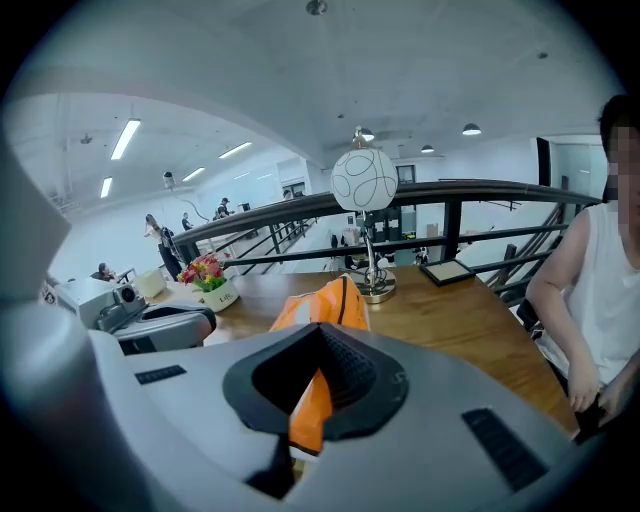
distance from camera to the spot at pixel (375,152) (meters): 0.221
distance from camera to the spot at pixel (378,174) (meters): 0.219
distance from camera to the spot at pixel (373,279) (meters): 0.355
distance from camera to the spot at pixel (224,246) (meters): 1.223
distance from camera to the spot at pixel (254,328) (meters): 0.357
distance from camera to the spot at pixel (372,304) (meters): 0.366
